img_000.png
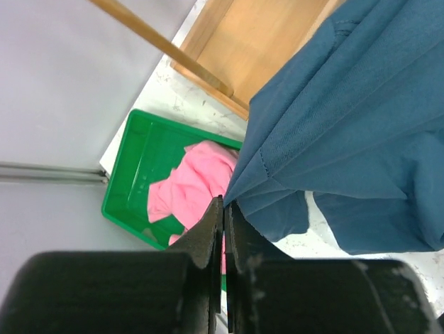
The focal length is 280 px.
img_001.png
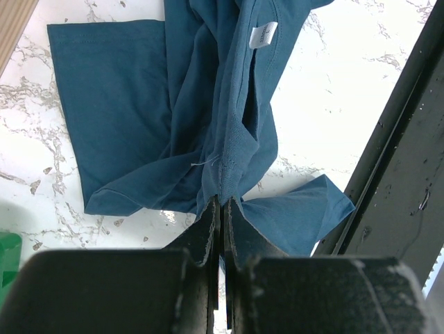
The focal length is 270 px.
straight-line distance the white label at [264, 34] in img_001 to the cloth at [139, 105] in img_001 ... 169 mm
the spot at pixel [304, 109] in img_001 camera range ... 314 mm
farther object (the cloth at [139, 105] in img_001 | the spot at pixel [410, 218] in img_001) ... the spot at pixel [410, 218] in img_001
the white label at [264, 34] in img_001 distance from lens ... 161 mm
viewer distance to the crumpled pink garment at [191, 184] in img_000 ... 538 mm
